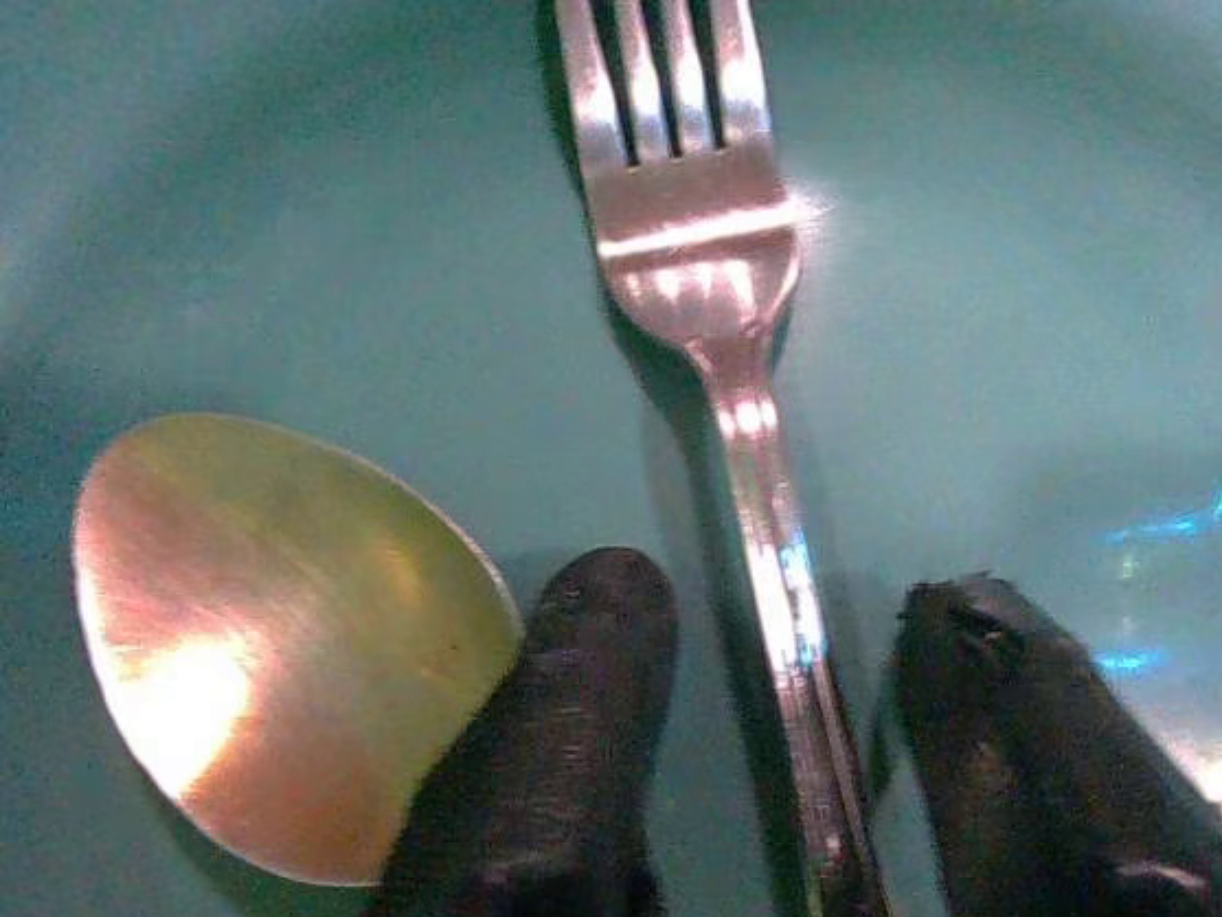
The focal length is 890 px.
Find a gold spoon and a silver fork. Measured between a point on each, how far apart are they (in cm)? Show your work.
Gold spoon: at (266, 637), depth ≈ 9.2 cm
Silver fork: at (725, 354), depth ≈ 10.1 cm
Gap across the image ≈ 5.7 cm
Depth gap = 10.1 - 9.2 = 0.9 cm
Distance = √(gap across the image² + depth gap²) = √(5.7² + 0.9²) = 5.8 cm
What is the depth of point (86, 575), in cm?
9.4
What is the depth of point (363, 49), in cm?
10.6
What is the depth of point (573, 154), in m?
0.115
